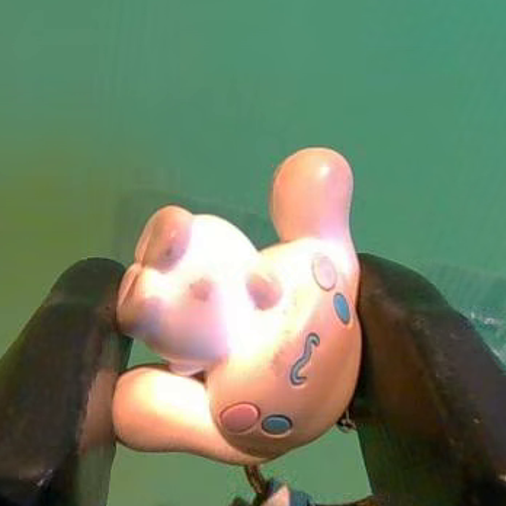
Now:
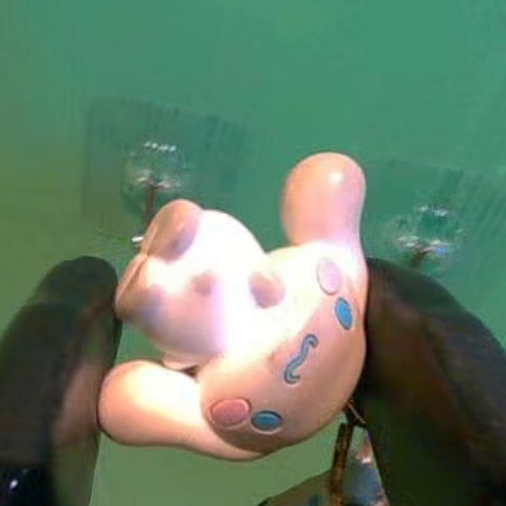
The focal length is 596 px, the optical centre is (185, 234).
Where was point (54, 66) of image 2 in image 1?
[84, 158]
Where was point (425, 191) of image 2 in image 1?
[473, 297]
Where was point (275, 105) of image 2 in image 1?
hidden
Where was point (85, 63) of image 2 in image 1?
[116, 156]
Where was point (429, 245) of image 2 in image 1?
hidden
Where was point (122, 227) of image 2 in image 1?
hidden
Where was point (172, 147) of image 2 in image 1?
hidden
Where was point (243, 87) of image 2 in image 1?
hidden
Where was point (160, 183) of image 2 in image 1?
hidden
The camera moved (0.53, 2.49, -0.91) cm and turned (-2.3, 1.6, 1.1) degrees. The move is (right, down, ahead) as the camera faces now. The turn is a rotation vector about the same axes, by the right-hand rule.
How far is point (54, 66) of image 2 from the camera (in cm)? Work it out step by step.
In image 1: (84, 158)
Lens distortion: small
Corrected for the turn = (84, 158) rotated by (2.3, -1.6, -1.1) degrees = (64, 135)
Parallax in y = 135 - 66 = 69 px
Pixels from centre = 135 - 234 = -99 px
Depth = (focal length * move down - pixels from centre * move ahead) / parallax = (596 * 2.49 - (-99) * (-0.91)) / 69 = (1484.04 - 90.09) / 69 = 1393.95 / 69 = 20.2 cm
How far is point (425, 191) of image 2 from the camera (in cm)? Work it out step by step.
In image 1: (473, 297)
Lens distortion: small
Corrected for the turn = (473, 297) rotated by (2.3, -1.6, -1.1) degrees = (453, 267)
Parallax in y = 267 - 191 = 76 px
Pixels from centre = 267 - 234 = 33 px
Depth = (focal length * move down - pixels from centre * move ahead) / parallax = (596 * 2.49 - 33 * (-0.91)) / 76 = (1484.04 - (-30.03)) / 76 = 1514.07 / 76 = 19.9 cm
